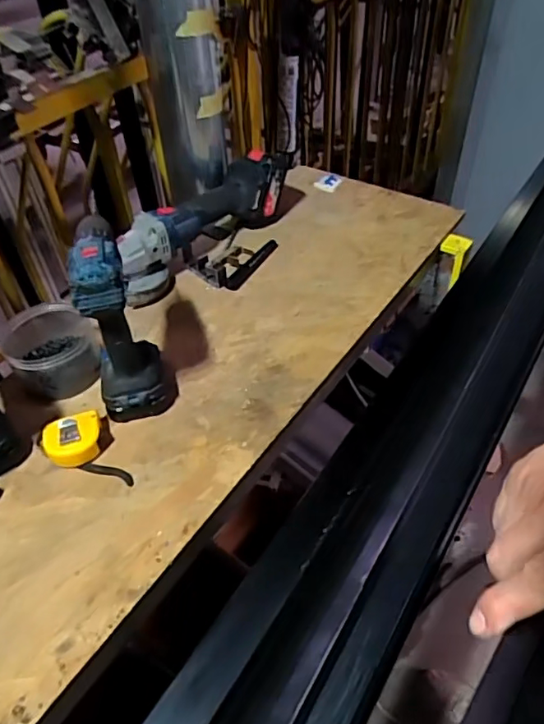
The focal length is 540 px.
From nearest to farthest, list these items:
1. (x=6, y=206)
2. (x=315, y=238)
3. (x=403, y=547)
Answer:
(x=403, y=547)
(x=315, y=238)
(x=6, y=206)

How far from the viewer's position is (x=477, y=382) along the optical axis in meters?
0.622

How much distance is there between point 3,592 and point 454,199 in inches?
68.99

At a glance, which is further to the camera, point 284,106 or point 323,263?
point 284,106

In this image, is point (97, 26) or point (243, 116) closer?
point (97, 26)

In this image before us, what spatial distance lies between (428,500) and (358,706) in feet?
0.618

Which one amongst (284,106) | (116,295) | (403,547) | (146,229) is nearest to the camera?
(403,547)

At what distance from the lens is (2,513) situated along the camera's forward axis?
0.605 m

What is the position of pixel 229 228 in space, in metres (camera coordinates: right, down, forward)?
(-0.078, -0.246, 1.000)

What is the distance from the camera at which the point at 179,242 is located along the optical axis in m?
0.879

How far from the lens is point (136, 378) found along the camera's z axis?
2.148 ft

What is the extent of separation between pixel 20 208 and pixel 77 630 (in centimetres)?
170.0

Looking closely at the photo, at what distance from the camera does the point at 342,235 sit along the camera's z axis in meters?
0.947

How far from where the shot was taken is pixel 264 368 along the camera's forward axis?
744mm

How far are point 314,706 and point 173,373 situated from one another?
1.453ft

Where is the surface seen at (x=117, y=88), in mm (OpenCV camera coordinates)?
(-282, -500, 992)

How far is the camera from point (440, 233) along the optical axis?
3.080ft

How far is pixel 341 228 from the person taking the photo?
963 mm

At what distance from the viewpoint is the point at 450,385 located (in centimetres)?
62.1

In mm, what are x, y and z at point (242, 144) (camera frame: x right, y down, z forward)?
(-81, -601, 1505)

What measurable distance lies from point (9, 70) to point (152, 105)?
0.275 meters

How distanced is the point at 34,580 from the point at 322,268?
59.4 cm

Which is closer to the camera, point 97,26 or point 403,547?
point 403,547
